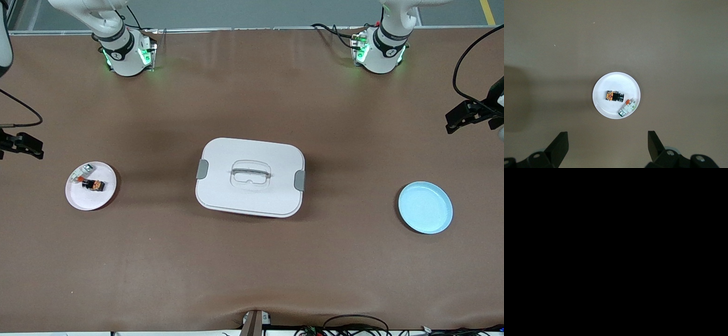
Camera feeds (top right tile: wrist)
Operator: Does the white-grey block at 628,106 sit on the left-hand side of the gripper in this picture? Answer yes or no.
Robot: No
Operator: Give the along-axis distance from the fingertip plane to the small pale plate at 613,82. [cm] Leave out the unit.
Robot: 36.8
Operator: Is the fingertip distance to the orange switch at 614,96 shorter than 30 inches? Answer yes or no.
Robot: Yes
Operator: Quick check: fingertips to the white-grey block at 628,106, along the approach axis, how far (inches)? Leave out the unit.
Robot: 13.4
